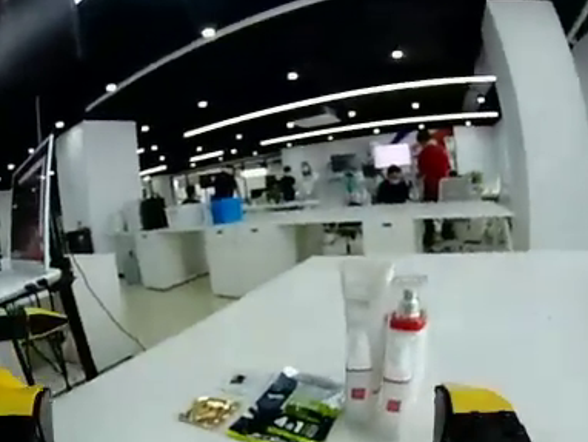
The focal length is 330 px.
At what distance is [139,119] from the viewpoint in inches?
193.52

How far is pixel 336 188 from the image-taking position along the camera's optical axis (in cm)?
528.3

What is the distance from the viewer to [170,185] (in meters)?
5.203

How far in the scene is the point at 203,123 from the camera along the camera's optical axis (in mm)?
5284

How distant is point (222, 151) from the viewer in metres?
5.447

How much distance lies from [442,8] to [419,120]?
10.423ft

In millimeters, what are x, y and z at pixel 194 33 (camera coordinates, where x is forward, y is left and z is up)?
(2869, 940, 1980)

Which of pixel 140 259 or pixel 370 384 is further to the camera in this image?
pixel 140 259

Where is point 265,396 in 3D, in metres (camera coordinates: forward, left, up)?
(0.383, 0.031, -0.229)

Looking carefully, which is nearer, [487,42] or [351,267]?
[351,267]

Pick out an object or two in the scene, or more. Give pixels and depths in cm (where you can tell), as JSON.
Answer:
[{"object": "sachet", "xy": [287, 418], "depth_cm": 33.3}, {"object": "stand", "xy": [68, 310]}]

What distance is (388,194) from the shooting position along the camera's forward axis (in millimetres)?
4203

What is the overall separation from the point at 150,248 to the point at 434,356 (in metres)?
3.663

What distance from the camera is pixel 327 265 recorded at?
3.579 feet

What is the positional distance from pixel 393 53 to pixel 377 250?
9.167 ft

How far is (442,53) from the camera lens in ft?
11.961

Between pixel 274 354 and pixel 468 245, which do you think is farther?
pixel 468 245

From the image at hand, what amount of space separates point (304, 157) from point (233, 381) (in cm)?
540.2
